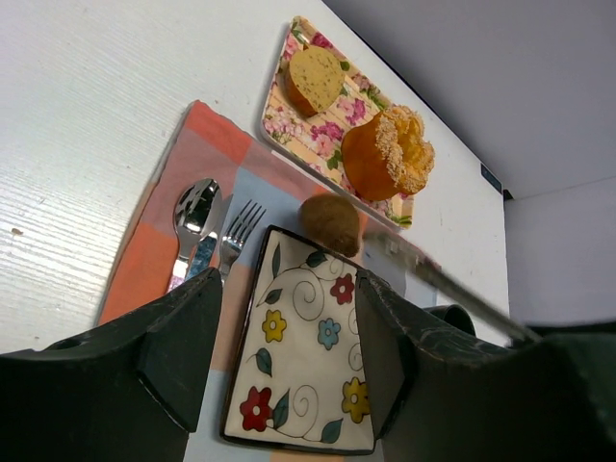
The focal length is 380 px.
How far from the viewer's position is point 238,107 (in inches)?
16.99

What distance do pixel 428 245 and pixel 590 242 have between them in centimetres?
43.0

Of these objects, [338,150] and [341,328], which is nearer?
[341,328]

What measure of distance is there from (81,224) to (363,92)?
0.461 m

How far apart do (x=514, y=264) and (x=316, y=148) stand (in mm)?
659

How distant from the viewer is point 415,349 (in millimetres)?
72

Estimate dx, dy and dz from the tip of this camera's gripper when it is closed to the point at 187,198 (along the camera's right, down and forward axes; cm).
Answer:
(-10.0, -5.0, 20.1)

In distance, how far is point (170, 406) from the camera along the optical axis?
0.091 meters

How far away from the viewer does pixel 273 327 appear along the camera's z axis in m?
0.390

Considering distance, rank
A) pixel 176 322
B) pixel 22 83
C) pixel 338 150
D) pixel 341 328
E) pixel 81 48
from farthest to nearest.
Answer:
pixel 338 150, pixel 341 328, pixel 81 48, pixel 22 83, pixel 176 322

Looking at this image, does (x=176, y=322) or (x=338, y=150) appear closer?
(x=176, y=322)

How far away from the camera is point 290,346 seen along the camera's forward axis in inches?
15.73

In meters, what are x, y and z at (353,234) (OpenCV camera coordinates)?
(0.058, 0.000, 0.418)

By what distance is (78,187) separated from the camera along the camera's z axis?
1.007 ft

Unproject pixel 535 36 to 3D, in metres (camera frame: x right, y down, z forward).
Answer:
(0.375, -0.317, 0.597)

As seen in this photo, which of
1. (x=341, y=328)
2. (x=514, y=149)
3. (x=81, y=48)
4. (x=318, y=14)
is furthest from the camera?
(x=514, y=149)

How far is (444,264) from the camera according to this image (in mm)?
662

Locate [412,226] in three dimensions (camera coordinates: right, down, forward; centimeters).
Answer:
(18.4, -1.3, 62.1)

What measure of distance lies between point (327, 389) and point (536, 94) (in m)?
0.649

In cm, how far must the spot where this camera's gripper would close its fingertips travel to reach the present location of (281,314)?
26.0

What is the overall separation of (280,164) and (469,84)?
1.559 feet

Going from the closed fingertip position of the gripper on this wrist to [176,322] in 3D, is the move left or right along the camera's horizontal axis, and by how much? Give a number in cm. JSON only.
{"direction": "left", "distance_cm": 2.6}

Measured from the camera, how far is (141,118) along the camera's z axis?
355mm

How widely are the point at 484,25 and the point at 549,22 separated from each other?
90 mm

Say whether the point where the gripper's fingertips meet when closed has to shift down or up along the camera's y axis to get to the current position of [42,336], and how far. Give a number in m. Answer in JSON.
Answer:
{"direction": "down", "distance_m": 0.057}

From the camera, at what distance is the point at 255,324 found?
370mm

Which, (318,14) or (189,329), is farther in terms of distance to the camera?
(318,14)
